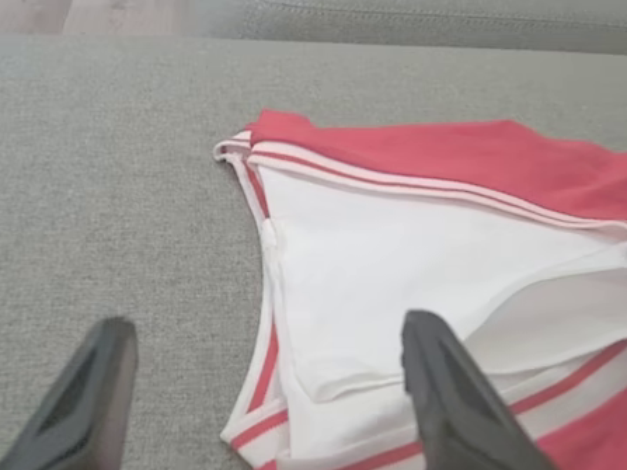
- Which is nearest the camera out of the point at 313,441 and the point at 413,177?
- the point at 313,441
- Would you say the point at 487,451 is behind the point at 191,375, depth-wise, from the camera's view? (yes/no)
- no
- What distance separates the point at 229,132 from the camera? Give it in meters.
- 0.329 metres
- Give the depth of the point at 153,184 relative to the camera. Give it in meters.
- 0.288 metres
